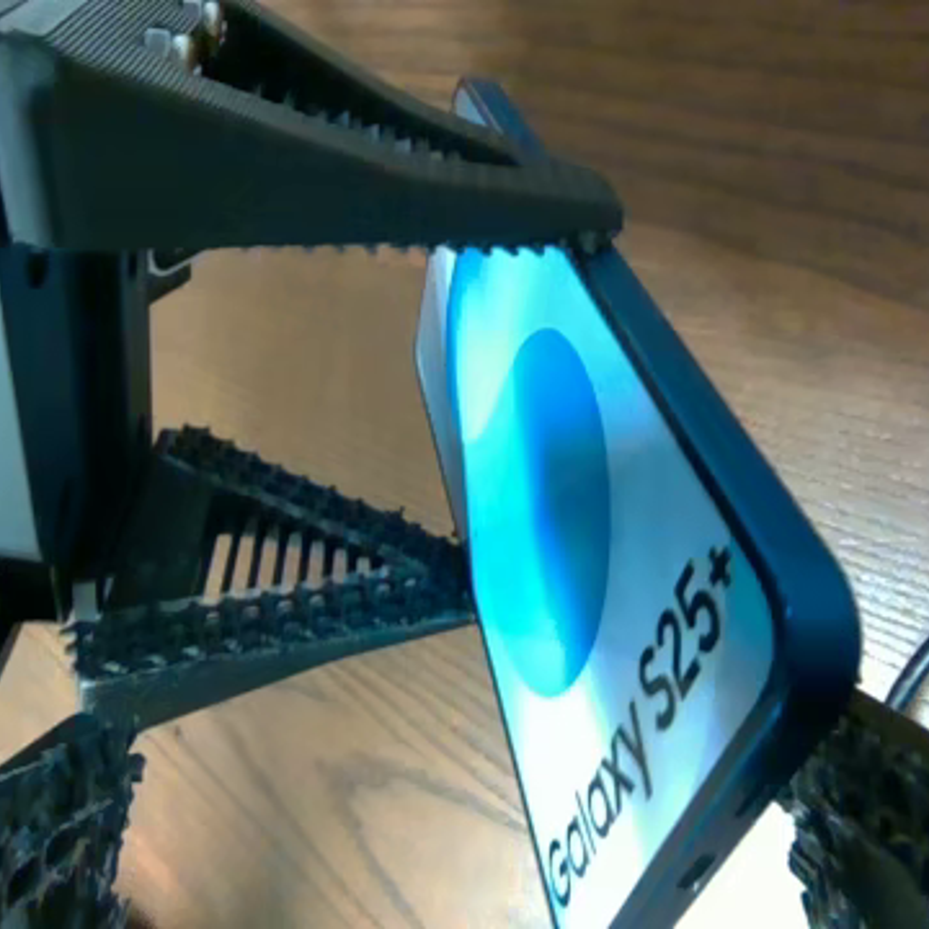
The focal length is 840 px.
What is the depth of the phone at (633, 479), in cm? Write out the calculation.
Actual size ≈ 7.6 cm
Endpoints: (577, 249), (726, 859)
Size in the image = √((726 - 577)² + (859 - 249)²) = 628 px
Depth = focal length · actual size / size in the image = 840 · 7.6 / 628 = 10.2 cm
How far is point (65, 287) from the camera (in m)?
0.11
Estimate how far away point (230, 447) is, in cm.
18.0
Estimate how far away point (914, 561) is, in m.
0.21
